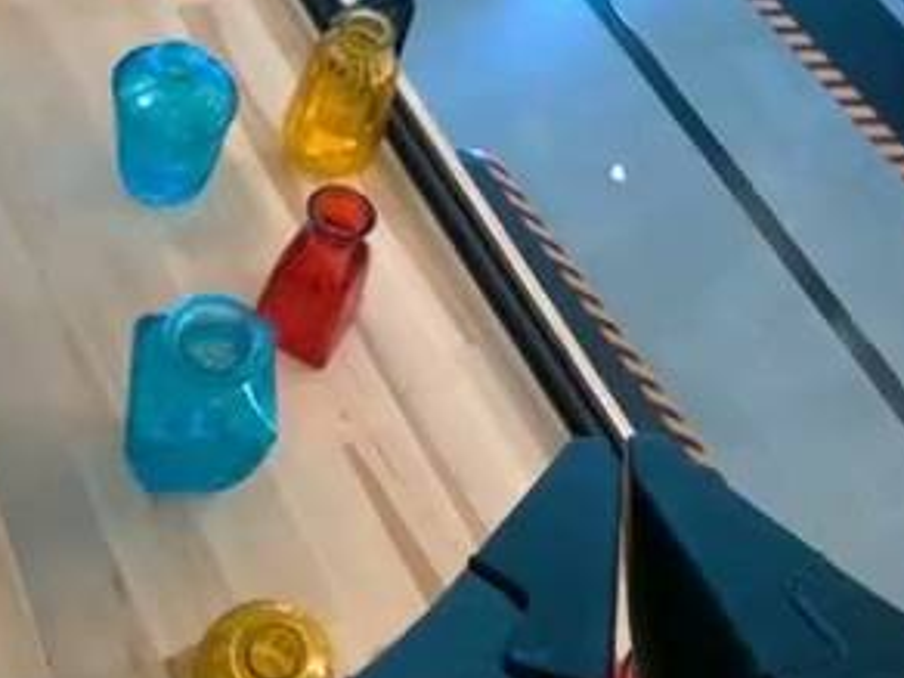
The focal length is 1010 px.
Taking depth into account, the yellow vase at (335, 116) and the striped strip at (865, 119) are 85 inches apart.
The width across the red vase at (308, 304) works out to 2 inches.
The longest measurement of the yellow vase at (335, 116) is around 5 inches.
